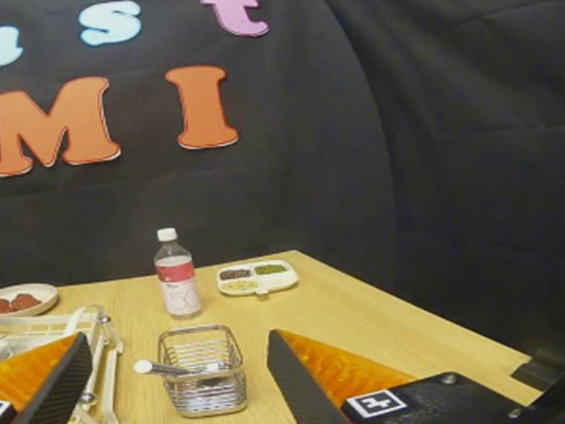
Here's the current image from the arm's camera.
At which pixel can you see a wooden table, and how far away, in cm? Format: JSON
Answer:
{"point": [390, 323], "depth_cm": 46.6}
Give the pixel coordinates of a white-handled spoon. Format: JSON
Answer:
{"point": [158, 368]}
Calculate the distance from the white divided snack tray at x=256, y=277 to point x=427, y=78. Give it in cm. Format: JSON
Answer:
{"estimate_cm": 77.7}
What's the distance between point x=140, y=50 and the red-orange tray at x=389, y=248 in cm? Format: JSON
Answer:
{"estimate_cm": null}
